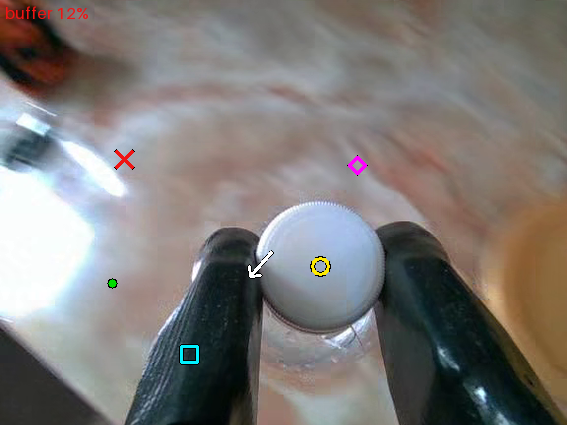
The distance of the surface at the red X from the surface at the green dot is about 5.1 inches.
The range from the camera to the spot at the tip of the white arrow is 3.1 inches.
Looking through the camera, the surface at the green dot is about 12.3 inches away.
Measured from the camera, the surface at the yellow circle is 3.3 inches away.
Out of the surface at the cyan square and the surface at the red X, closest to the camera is the surface at the cyan square.
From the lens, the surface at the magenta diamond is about 12.8 inches away.
